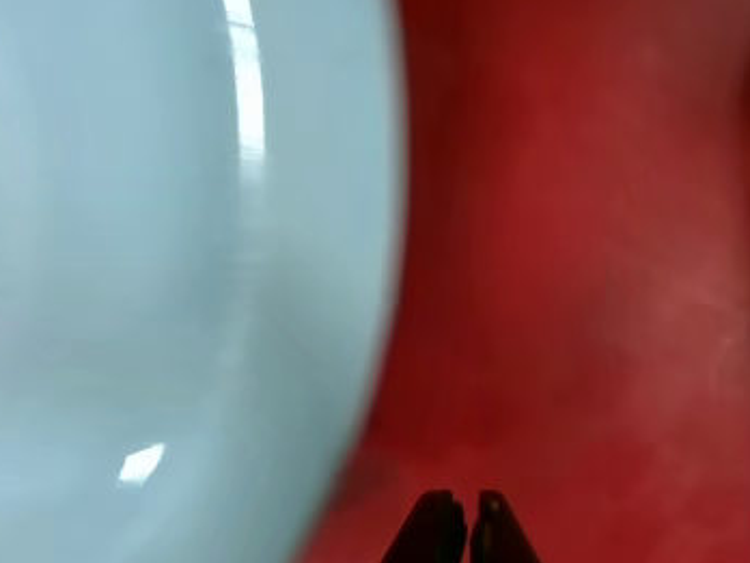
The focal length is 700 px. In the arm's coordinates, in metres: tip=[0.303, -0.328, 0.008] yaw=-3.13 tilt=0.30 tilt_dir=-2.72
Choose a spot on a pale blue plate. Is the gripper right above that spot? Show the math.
Pale blue plate: at (35, 259)
Where the gripper would land: (436, 461)
Error right in the picture: about -0.052 m
Error up in the picture: about 0.035 m
Picture right, in the arm's axes = (cos(yaw), sin(yaw)) = (cos(-3.13), sin(-3.13)) = (-1.000, -0.012)
Picture up, in the arm's axes = (-sin(yaw), cos(yaw)) = (0.012, -1.000)
Move = error right * picture right + error up * picture up = -0.052 * (-1.000, -0.012) + 0.035 * (0.012, -1.000) = (0.052, -0.034) m
Target = tip + move = (0.303, -0.328) + (0.052, -0.034) = (0.355, -0.362) m
Length of the move = sqrt(0.052^2 + (-0.034)^2) = 0.062 m
Lined up (within 0.02 m)? 0.062 >= 0.02, so no
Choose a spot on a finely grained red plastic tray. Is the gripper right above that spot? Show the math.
Finely grained red plastic tray: at (643, 259)
Where the gripper would land: (436, 461)
Error right in the picture: about 0.032 m
Error up in the picture: about 0.031 m
Picture right, in the arm's axes = (cos(yaw), sin(yaw)) = (cos(-3.13), sin(-3.13)) = (-1.000, -0.012)
Picture up, in the arm's axes = (-sin(yaw), cos(yaw)) = (0.012, -1.000)
Move = error right * picture right + error up * picture up = 0.032 * (-1.000, -0.012) + 0.031 * (0.012, -1.000) = (-0.032, -0.031) m
Target = tip + move = (0.303, -0.328) + (-0.032, -0.031) = (0.271, -0.359) m
Length of the move = sqrt((-0.032)^2 + (-0.031)^2) = 0.045 m
Lined up (within 0.02 m)? 0.045 >= 0.02, so no
